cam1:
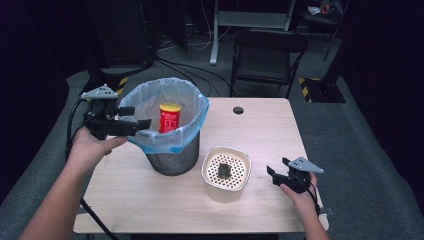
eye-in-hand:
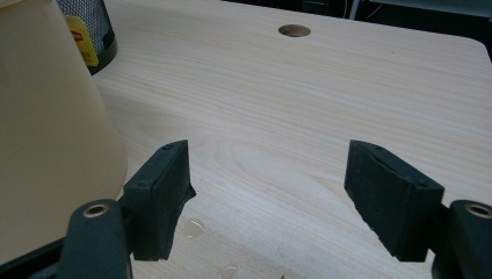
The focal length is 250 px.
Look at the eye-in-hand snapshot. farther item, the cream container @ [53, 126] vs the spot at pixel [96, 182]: The spot at pixel [96, 182].
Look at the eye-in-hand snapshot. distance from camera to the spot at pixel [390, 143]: 0.214 m.
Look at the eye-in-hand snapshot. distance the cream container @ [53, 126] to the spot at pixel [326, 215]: 0.162 m.
